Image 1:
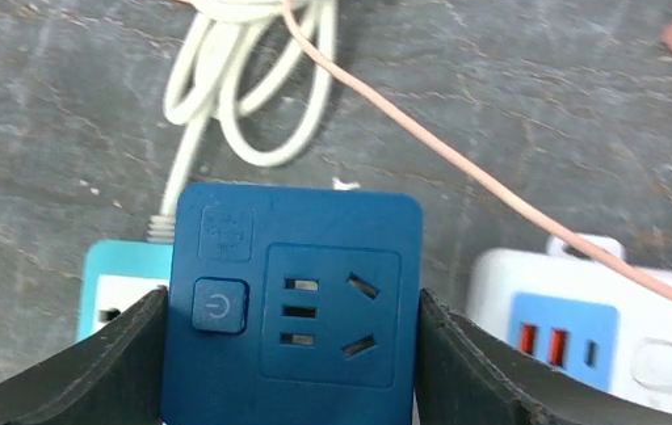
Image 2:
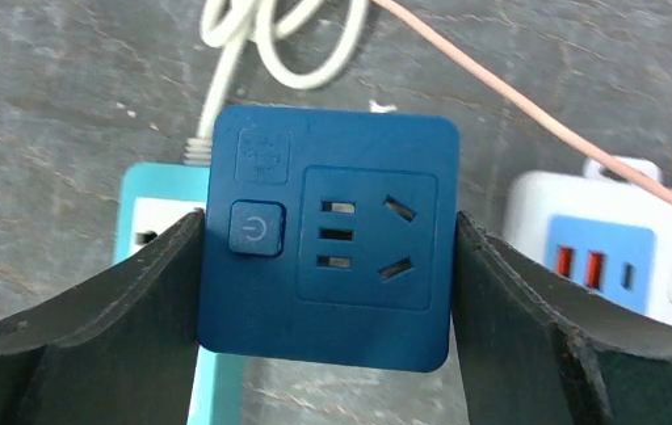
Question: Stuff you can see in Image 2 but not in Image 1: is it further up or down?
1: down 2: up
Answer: 1

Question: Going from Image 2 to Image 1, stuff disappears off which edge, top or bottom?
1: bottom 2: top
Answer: 1

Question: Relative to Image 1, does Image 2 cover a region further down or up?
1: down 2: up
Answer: 1

